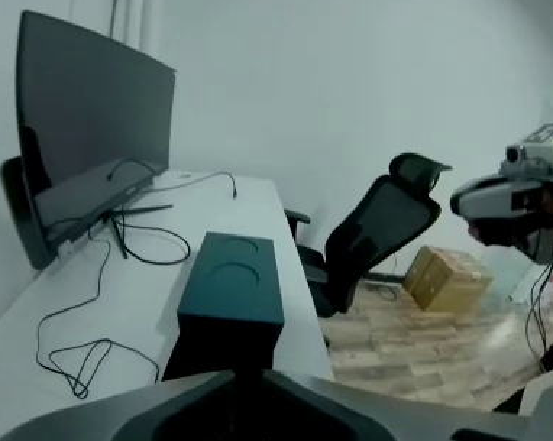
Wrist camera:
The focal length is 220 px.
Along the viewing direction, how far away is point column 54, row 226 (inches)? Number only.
10.2
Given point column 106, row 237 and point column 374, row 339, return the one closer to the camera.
point column 106, row 237
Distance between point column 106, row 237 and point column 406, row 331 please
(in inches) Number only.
72.9
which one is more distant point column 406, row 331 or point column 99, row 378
point column 406, row 331
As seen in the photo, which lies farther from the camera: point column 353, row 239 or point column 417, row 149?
point column 417, row 149
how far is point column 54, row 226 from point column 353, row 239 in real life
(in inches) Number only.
42.9
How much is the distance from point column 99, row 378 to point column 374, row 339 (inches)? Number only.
60.2
